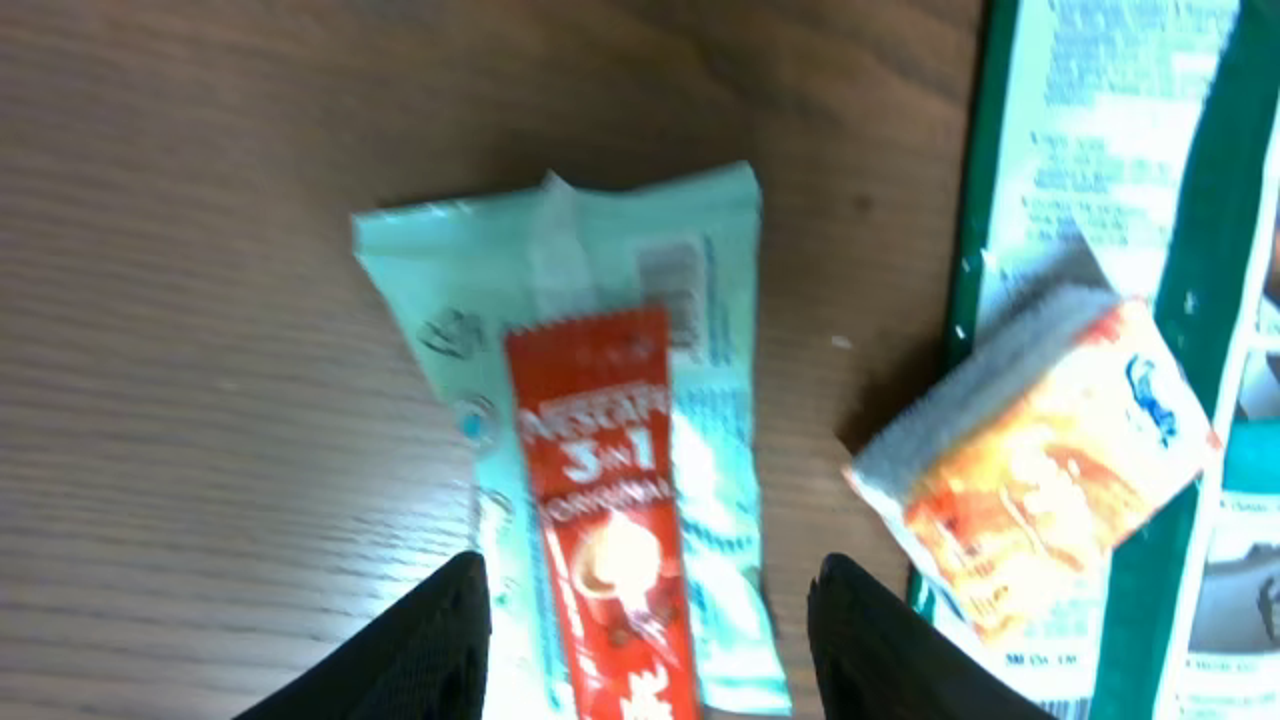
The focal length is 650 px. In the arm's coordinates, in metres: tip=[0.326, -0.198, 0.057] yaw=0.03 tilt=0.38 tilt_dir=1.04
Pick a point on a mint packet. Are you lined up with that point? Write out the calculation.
Mint packet: at (487, 267)
Spot straight below the gripper: (602, 504)
Gap right in the picture: about -0.023 m
Gap up in the picture: about 0.047 m
Picture right, in the arm's axes = (cos(yaw), sin(yaw)) = (cos(0.03), sin(0.03)) = (1.000, 0.030)
Picture up, in the arm's axes = (-sin(yaw), cos(yaw)) = (-0.030, 1.000)
Move = gap right * picture right + gap up * picture up = -0.023 * (1.000, 0.030) + 0.047 * (-0.030, 1.000) = (-0.024, 0.046) m
Target = tip + move = (0.326, -0.198) + (-0.024, 0.046) = (0.302, -0.152) m
Distance to move = sqrt((-0.024)^2 + 0.046^2) = 0.052 m
Lined up (within 0.02 m)? 0.052 >= 0.02, so no
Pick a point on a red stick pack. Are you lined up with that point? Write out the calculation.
Red stick pack: at (589, 363)
Spot straight below the gripper: (602, 504)
Gap right in the picture: about -0.003 m
Gap up in the picture: about 0.028 m
Picture right, in the arm's axes = (cos(yaw), sin(yaw)) = (cos(0.03), sin(0.03)) = (1.000, 0.030)
Picture up, in the arm's axes = (-sin(yaw), cos(yaw)) = (-0.030, 1.000)
Move = gap right * picture right + gap up * picture up = -0.003 * (1.000, 0.030) + 0.028 * (-0.030, 1.000) = (-0.004, 0.028) m
Target = tip + move = (0.326, -0.198) + (-0.004, 0.028) = (0.322, -0.170) m
Distance to move = sqrt((-0.004)^2 + 0.028^2) = 0.028 m
Lined up (within 0.02 m)? 0.028 >= 0.02, so no
